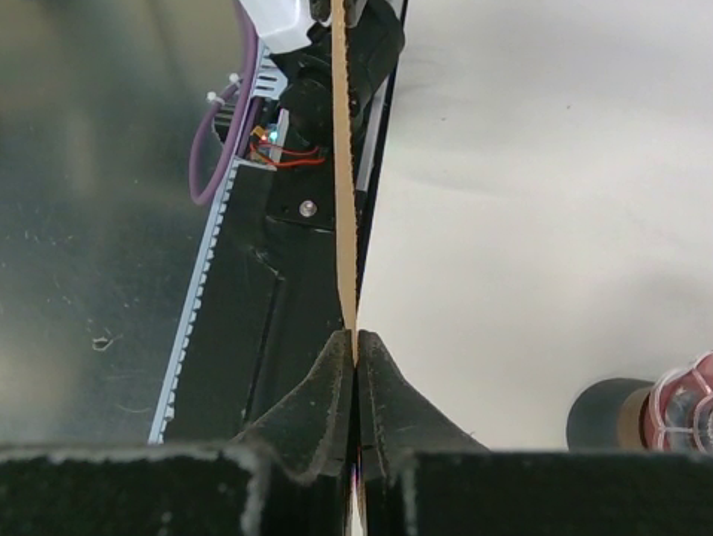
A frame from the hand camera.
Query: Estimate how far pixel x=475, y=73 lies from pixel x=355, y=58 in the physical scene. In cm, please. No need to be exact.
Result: 19 cm
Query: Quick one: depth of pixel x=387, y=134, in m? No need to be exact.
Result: 0.53 m
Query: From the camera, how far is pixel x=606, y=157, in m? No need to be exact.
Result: 0.53 m
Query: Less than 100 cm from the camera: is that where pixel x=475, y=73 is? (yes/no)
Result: yes
